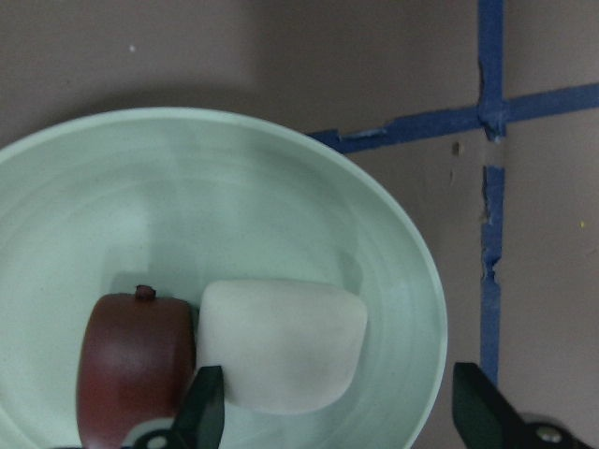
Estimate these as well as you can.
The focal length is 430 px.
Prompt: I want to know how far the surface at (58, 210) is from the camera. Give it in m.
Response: around 0.148 m

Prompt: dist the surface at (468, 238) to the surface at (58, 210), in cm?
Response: around 16.2 cm

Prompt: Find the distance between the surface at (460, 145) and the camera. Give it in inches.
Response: around 6.8 in

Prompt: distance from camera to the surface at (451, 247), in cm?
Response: around 19.0 cm

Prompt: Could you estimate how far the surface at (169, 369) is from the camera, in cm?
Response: around 14.2 cm

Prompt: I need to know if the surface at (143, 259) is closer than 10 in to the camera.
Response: yep

